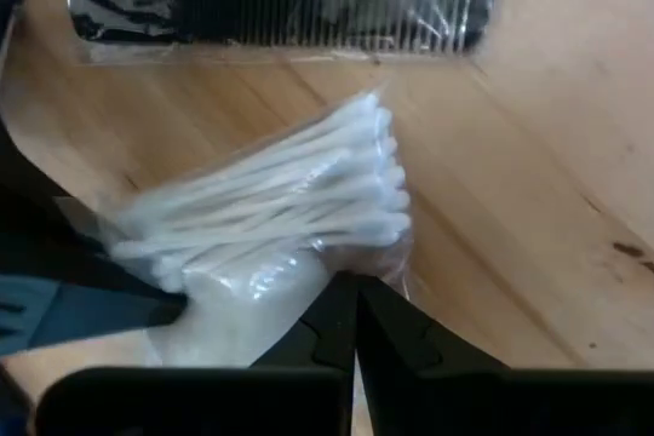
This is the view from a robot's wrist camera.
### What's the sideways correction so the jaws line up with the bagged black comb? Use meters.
0.019 m to the left.

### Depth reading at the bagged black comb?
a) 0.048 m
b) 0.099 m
b

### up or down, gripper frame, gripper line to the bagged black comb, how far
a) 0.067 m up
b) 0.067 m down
a

